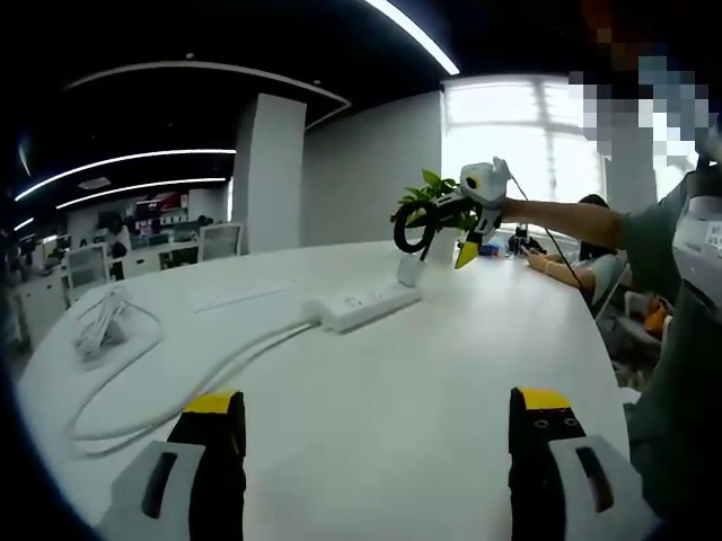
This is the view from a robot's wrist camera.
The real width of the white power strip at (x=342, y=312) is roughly 1.8 in.
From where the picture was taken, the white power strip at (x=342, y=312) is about 11.9 in away.
